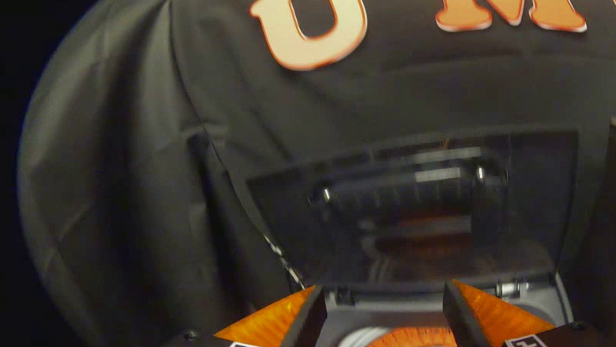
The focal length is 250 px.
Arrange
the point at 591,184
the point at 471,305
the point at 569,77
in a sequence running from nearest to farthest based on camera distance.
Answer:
the point at 471,305 → the point at 569,77 → the point at 591,184

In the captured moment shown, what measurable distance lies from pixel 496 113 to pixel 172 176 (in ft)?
2.884

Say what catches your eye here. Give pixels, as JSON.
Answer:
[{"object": "open washing machine", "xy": [421, 318]}]

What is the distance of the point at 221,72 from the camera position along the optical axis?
731 millimetres

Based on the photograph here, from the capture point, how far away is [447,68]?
44.2 cm

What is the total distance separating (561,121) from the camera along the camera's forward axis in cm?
34.1

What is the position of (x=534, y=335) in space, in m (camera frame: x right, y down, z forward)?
(0.073, 0.067, 0.042)

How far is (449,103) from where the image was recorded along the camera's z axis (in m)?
0.477

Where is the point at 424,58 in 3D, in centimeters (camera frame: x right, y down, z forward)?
(23.3, -29.7, 45.8)

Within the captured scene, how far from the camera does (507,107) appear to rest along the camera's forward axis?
406mm

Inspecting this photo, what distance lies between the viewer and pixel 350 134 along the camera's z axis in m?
0.646

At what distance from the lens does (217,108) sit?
762 mm

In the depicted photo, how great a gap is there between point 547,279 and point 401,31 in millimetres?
597

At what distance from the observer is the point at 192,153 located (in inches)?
29.15

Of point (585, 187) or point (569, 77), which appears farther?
point (585, 187)

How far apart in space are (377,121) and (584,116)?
0.527m

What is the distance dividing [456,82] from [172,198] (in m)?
0.820

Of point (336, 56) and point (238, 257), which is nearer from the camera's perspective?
point (336, 56)
